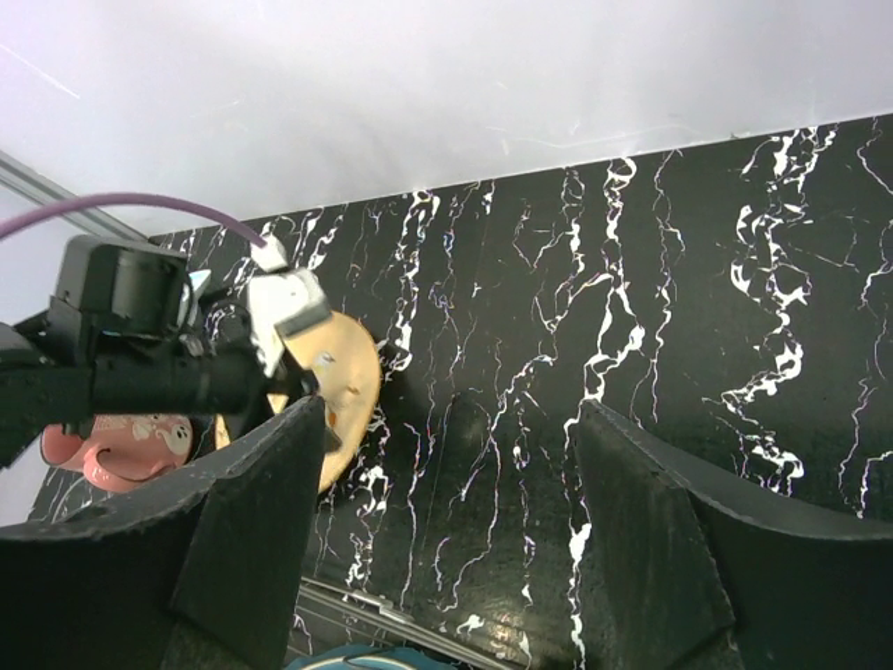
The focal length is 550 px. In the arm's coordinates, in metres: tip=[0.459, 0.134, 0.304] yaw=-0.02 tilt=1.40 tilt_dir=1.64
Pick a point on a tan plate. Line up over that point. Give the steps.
Tan plate: pixel (336, 348)
Where the gripper would land: (638, 552)
Offset right in the image ≈ -0.253 m
Offset up in the image ≈ 0.206 m
Image right, in the arm's axes = (cos(yaw), sin(yaw)) = (cos(-0.02), sin(-0.02)) = (1.000, -0.020)
Image up, in the arm's axes = (-sin(yaw), cos(yaw)) = (0.020, 1.000)
Move = offset right × image right + offset up × image up = -0.253 × (1.000, -0.020) + 0.206 × (0.020, 1.000) = (-0.249, 0.211) m
New position = tip + move = (0.459, 0.134) + (-0.249, 0.211) = (0.210, 0.345) m
Distance to move = √((-0.249)² + 0.211²) = 0.326 m
Already lined up (within 0.02 m)? 0.326 ≥ 0.02, so no
